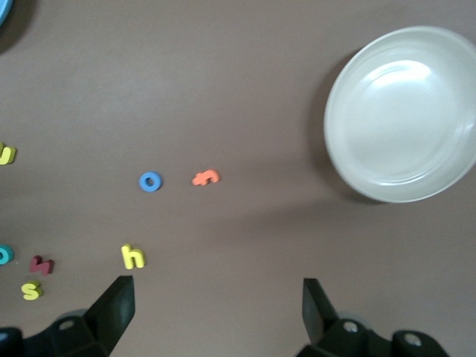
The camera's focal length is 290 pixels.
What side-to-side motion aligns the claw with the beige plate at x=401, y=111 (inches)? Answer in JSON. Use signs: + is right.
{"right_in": 8.3}

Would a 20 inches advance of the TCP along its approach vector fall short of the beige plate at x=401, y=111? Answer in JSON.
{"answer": false}

